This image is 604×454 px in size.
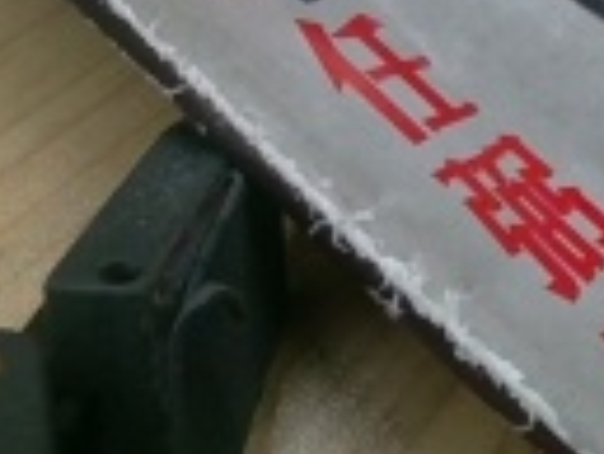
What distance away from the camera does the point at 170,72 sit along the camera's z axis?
8.6cm

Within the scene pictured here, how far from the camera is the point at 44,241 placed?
0.369 feet

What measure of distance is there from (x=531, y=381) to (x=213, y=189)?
0.028 meters

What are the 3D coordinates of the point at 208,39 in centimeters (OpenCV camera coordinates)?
(-0.8, -1.7, 9.3)

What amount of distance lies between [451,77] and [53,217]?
4.5 cm

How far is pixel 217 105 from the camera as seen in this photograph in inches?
3.33

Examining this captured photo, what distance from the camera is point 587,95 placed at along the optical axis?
100 millimetres

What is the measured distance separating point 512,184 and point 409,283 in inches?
0.75

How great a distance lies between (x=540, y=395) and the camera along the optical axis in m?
0.076

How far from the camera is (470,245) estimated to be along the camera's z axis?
0.088 meters

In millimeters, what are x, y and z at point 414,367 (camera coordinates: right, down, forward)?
(11, 13, 95)

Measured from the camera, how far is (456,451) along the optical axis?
10.2cm

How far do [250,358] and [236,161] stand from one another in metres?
0.016

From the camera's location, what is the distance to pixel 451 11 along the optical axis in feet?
0.344

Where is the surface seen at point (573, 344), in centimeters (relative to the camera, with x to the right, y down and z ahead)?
(2.3, 1.0, 8.4)

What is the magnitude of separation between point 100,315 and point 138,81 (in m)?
0.049

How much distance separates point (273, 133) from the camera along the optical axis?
85 mm

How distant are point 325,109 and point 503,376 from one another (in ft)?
0.102
